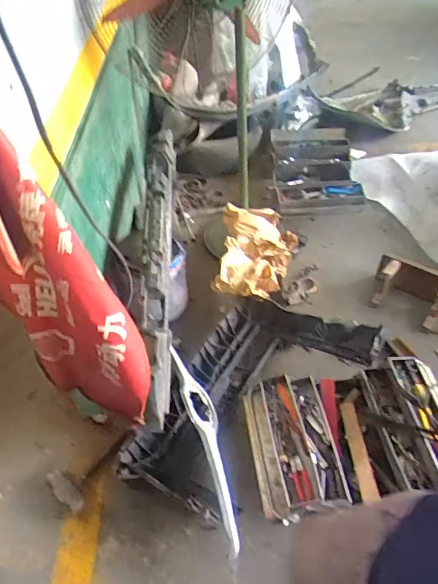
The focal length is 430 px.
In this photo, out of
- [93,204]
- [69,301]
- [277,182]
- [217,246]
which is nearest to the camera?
[69,301]

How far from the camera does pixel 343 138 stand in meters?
2.535

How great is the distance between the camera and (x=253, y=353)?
165.8cm

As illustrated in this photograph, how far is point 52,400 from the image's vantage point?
162.2 centimetres

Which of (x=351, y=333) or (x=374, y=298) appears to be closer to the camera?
(x=351, y=333)

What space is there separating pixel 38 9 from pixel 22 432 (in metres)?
1.377

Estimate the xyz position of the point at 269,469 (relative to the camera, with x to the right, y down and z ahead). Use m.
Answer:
(0.149, 0.527, 1.291)

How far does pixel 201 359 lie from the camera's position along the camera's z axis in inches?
61.92

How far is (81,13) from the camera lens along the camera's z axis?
130.0 cm

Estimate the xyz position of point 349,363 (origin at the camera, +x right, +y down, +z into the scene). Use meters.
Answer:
(0.465, 0.254, 1.547)

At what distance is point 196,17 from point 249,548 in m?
1.650

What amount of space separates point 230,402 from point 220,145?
1556mm

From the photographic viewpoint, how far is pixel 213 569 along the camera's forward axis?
4.072 ft

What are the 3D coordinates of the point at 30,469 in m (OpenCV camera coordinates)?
(-0.632, 0.593, 1.453)

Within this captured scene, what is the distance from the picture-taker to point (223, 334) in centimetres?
166.1

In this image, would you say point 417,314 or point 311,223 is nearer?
point 417,314

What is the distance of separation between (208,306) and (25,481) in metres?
0.954

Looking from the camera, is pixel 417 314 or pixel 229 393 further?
pixel 417 314

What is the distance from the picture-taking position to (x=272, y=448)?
4.375ft

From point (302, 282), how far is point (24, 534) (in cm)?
137.7

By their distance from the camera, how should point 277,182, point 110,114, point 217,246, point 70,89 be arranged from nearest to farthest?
point 70,89 → point 110,114 → point 217,246 → point 277,182

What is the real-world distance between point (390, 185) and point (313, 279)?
0.893m

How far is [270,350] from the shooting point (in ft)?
5.557
